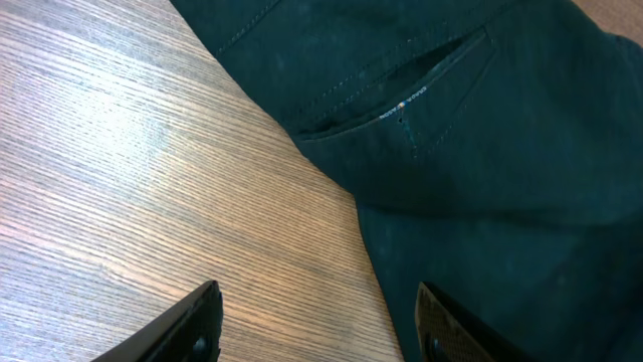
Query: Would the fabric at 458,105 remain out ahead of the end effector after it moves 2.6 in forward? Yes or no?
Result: Yes.
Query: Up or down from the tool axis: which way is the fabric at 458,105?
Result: Up.
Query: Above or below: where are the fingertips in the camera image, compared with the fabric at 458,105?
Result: Below.
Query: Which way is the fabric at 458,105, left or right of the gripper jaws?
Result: right
